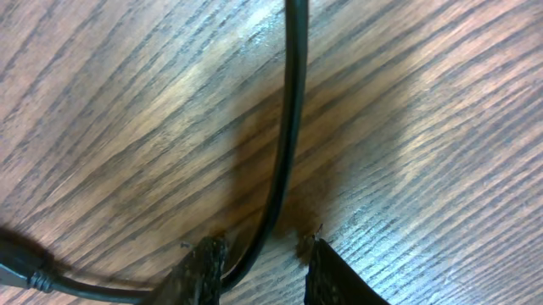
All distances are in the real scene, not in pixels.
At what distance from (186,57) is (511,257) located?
0.433 ft

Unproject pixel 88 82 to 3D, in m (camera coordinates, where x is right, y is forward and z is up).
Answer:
(-0.059, 0.089, 0.022)

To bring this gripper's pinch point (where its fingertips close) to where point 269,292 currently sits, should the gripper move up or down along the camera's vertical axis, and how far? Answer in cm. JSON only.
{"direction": "down", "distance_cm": 1.9}

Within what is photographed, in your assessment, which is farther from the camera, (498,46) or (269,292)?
(269,292)

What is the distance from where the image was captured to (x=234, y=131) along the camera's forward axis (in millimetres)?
91

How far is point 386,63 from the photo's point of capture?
0.084 meters

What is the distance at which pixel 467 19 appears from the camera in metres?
0.080

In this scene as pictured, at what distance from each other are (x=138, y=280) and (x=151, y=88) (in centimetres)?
7.3

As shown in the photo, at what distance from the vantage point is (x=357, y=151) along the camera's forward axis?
0.297 ft

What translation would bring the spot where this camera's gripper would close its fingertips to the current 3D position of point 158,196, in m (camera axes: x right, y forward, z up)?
(-0.039, 0.002, 0.019)

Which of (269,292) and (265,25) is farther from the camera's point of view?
(269,292)

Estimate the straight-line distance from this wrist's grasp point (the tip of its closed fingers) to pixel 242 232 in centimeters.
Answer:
1.2

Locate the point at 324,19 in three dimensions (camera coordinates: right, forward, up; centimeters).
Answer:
(1.7, 8.2, 4.0)

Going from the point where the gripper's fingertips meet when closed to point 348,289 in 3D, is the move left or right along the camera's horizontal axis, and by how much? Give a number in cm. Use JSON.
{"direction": "right", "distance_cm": 1.8}

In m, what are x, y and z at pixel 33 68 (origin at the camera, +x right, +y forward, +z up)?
(-0.076, 0.088, 0.027)

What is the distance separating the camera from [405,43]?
83 mm

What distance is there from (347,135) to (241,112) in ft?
0.116

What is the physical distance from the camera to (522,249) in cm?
9.7

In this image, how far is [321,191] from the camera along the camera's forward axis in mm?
94

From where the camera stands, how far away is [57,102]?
9.1cm

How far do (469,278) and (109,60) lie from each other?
146 mm

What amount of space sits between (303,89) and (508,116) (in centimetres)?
6.6

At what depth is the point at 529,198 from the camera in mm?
92

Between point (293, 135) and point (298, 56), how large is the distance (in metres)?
0.025
